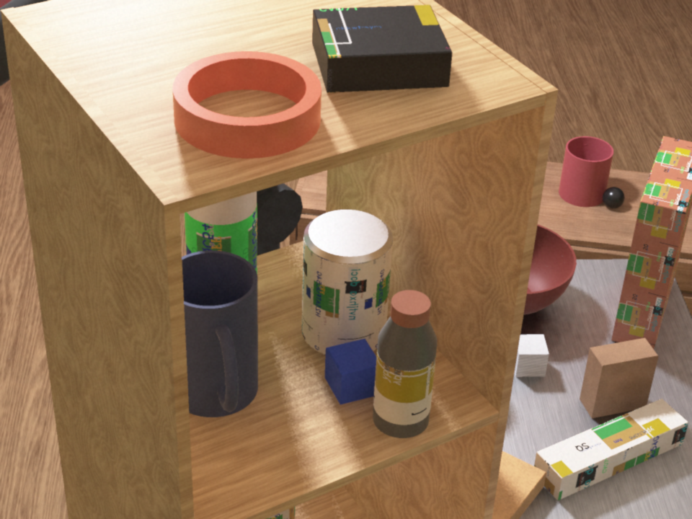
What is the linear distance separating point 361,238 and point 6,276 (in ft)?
6.757

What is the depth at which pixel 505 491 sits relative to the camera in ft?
4.590

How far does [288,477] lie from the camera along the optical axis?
3.328 feet

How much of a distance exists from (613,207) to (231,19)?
169.0 cm

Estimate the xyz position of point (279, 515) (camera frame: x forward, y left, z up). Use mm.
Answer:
(1249, 63, -244)

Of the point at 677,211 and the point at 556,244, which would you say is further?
the point at 556,244

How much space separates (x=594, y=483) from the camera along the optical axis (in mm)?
1443

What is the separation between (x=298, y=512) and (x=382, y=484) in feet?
0.366

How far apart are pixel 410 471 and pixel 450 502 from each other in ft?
0.219

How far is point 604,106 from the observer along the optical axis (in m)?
3.698

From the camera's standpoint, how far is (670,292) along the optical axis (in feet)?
5.657

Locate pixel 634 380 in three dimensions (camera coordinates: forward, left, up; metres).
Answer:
(1.509, -0.332, -0.139)

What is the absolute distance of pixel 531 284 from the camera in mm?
1717

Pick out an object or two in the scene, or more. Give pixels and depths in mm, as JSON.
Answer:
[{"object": "can", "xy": [345, 279], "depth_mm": 1069}]

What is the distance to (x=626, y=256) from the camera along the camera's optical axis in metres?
2.464

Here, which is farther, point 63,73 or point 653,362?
point 653,362

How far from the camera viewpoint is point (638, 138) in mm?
3569

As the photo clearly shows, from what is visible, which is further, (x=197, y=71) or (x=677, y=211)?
(x=677, y=211)
